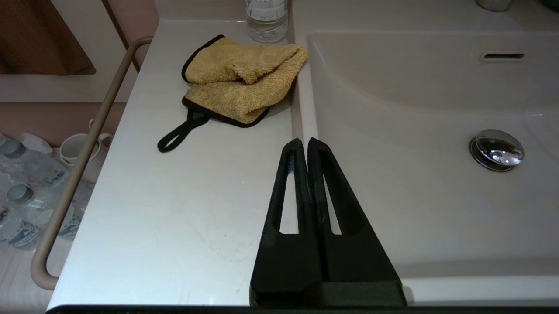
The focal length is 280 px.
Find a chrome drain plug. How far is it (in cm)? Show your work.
Position in the image: (498, 148)
Edges: (479, 132), (514, 167)
Size in the image = √((514 - 479)² + (167 - 132)²) = 49 px
True size ≈ 6.6 cm
Depth = focal length · true size / size in the image = 280 · 6.6 / 49 = 37.7 cm
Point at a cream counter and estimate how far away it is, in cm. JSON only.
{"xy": [174, 196], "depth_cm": 29.2}
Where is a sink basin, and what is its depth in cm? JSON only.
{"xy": [415, 131], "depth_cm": 43.2}
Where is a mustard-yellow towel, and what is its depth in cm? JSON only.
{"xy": [245, 80], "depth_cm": 32.4}
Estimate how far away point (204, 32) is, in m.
0.473
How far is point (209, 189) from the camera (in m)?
0.298
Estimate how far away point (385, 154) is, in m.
0.397
